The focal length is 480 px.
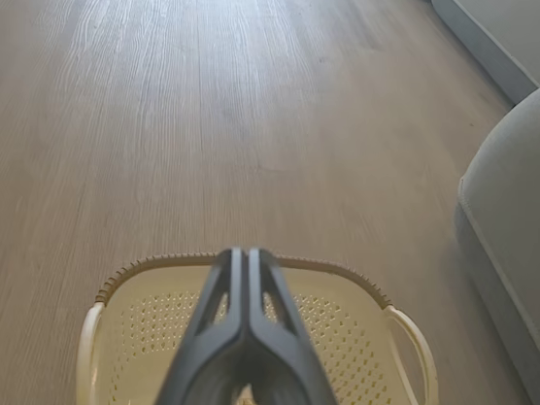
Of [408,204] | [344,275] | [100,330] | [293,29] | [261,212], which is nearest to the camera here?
[100,330]

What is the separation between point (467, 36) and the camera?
1448 millimetres

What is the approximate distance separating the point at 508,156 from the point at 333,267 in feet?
1.028

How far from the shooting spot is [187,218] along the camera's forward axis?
2.360 ft

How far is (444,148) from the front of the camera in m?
1.065

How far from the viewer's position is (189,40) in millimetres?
1140

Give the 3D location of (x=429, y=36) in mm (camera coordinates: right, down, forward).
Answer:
(512, -534, 1551)

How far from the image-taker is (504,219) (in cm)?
63.2

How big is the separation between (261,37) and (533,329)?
950mm

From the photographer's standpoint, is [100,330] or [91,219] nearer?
[100,330]

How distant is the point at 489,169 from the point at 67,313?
23.14 inches

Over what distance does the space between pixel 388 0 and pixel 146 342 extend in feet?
5.170

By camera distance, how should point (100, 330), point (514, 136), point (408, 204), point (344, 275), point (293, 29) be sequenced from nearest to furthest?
point (100, 330)
point (344, 275)
point (514, 136)
point (408, 204)
point (293, 29)

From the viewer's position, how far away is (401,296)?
0.711 m

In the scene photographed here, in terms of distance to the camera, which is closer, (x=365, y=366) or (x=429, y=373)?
(x=429, y=373)

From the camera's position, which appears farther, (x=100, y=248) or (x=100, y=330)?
(x=100, y=248)

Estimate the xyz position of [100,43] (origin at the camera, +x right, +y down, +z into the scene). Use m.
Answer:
(-0.374, -0.350, 1.043)

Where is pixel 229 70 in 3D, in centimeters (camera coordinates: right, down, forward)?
(-9.2, -29.6, 107.7)

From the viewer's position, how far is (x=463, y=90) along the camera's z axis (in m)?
1.309

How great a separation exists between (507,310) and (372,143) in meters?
0.472

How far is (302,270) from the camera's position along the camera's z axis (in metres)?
0.504

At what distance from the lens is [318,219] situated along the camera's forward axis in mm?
789

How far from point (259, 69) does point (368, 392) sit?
2.640ft
